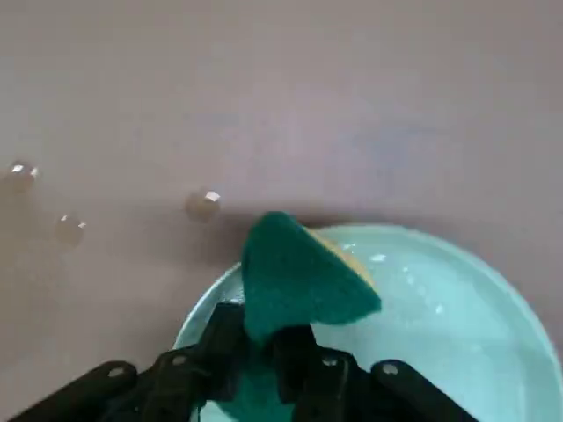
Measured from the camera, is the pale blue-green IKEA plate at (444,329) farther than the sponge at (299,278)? yes
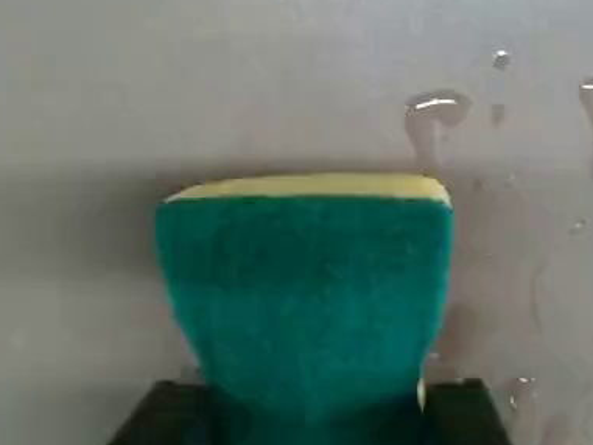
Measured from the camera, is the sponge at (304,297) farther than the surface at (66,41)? no
